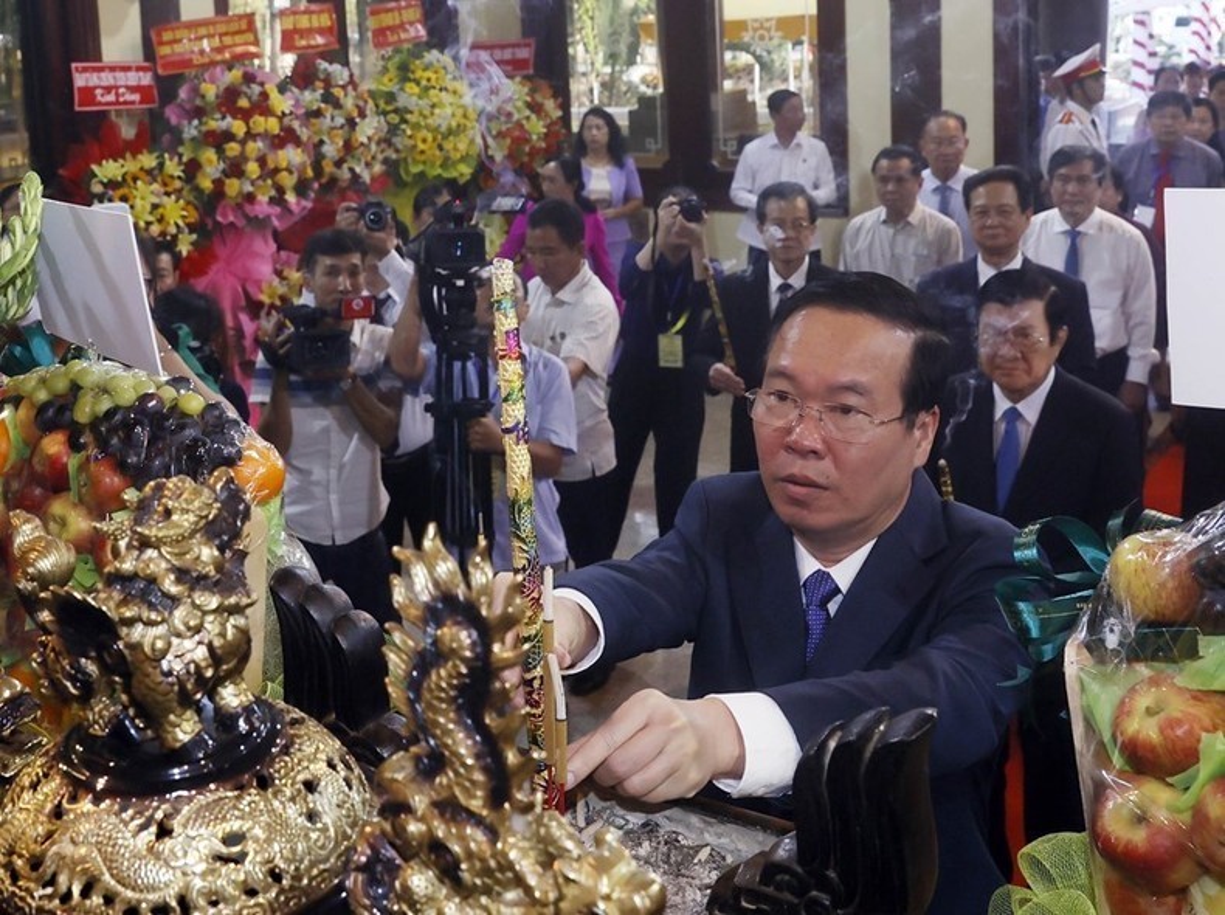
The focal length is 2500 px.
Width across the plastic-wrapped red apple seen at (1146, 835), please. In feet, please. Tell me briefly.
Approximately 0.3ft.

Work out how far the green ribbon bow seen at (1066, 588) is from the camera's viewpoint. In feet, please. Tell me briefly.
6.7ft.

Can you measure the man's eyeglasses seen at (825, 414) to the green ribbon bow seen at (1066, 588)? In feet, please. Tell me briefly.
1.3ft

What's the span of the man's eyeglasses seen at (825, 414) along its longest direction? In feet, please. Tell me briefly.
Maybe 0.5ft.

